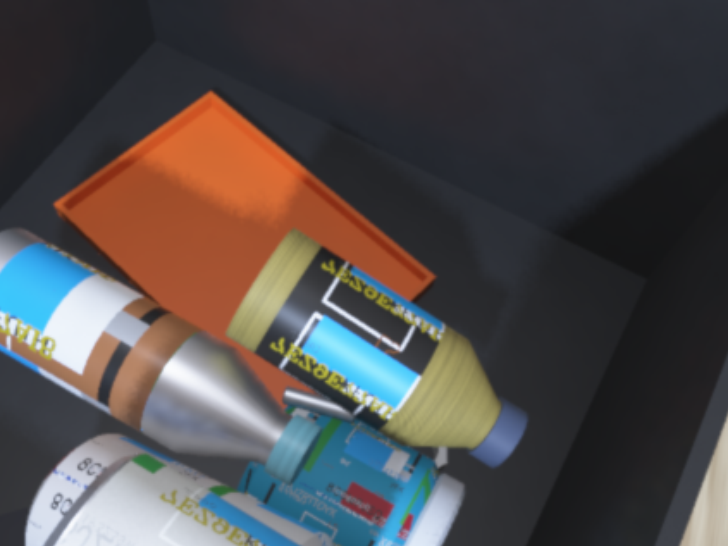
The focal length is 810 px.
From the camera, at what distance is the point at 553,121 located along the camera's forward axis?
473 millimetres

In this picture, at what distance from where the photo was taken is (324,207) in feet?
1.77

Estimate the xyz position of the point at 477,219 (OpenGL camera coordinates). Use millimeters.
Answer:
(76, 35, -549)

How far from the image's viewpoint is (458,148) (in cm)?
53.1

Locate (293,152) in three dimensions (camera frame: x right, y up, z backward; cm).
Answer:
(-4.9, 8.2, -56.5)

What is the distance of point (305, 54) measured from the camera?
535 mm

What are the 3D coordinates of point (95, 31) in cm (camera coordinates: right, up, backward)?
(-17.4, 15.6, -53.5)

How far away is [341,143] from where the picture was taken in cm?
57.2

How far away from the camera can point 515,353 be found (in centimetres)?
50.1

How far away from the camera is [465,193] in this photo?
1.833 feet

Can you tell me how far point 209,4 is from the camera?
0.55 metres

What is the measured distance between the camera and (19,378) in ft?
1.53
